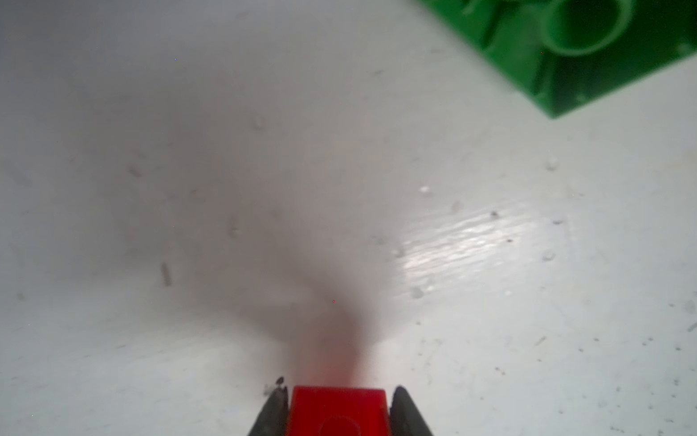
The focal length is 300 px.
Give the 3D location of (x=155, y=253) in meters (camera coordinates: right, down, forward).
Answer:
(-0.062, 0.011, 0.093)

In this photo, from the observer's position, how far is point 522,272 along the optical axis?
100mm

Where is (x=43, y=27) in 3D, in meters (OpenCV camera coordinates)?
(-0.075, -0.043, 0.072)

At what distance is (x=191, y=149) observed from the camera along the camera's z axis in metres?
0.083

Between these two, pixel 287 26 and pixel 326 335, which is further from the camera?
pixel 326 335

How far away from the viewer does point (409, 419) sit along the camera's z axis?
0.255 feet

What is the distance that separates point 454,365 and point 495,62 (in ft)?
0.313

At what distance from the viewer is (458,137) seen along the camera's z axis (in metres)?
0.085

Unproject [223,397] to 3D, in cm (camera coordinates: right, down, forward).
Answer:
(-5.0, 6.8, 11.6)

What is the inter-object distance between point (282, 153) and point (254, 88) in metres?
0.017

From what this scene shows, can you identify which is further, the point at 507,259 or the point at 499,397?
the point at 499,397

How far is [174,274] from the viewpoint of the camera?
3.78 inches

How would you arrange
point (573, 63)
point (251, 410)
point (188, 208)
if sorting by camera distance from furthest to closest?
point (251, 410) > point (188, 208) > point (573, 63)

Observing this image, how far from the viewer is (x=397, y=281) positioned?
100mm

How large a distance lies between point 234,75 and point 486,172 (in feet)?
0.239

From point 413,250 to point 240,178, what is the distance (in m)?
0.057

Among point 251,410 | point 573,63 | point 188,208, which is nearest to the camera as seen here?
point 573,63

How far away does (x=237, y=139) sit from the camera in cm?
8.3

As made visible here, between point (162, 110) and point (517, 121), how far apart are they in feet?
0.312

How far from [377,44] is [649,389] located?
16.0 cm

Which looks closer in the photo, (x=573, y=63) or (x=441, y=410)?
(x=573, y=63)

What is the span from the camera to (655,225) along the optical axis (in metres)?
0.096

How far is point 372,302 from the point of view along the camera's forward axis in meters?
0.103
